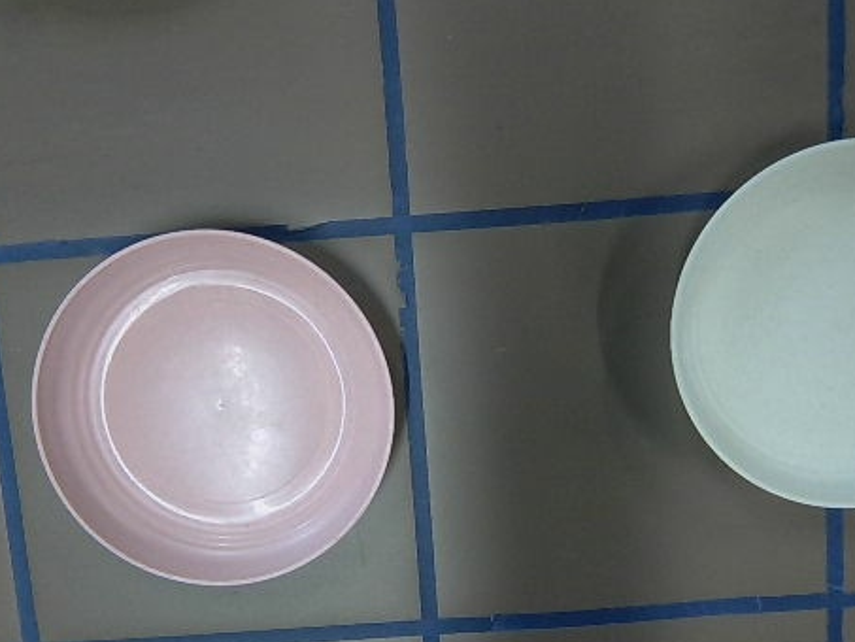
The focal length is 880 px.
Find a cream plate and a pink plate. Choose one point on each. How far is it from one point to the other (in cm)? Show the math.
Cream plate: at (850, 321), depth ≈ 49.0 cm
Pink plate: at (214, 406), depth ≈ 50.7 cm
Gap across the image ≈ 36.4 cm
Depth gap = 50.7 - 49.0 = 1.7 cm
Total distance = sqrt(gap across the image^2 + depth gap^2) = sqrt(36.4^2 + 1.7^2) = 36.4 cm
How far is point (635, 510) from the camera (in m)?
0.515
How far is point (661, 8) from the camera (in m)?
0.474
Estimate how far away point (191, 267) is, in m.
0.489
